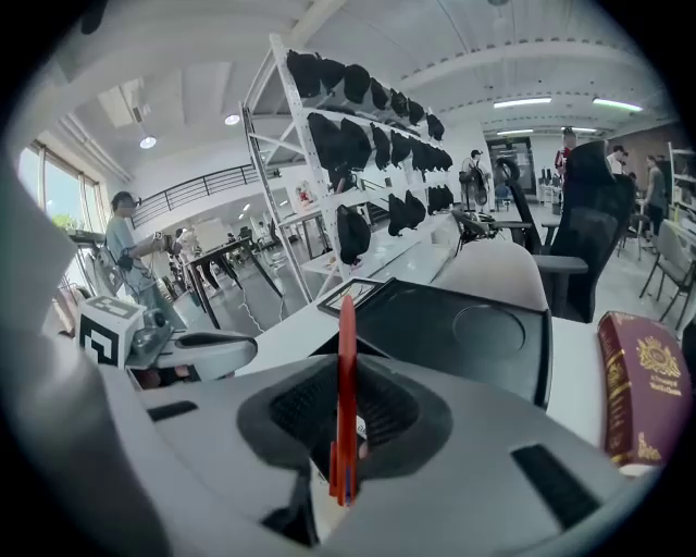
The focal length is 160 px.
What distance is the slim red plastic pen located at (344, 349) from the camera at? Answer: Approximately 11.5 centimeters.
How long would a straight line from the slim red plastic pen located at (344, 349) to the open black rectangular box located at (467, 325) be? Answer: Approximately 14.9 centimeters.
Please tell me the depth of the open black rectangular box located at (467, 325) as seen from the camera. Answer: Approximately 16.1 centimeters.
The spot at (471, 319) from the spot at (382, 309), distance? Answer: Approximately 12.1 centimeters.
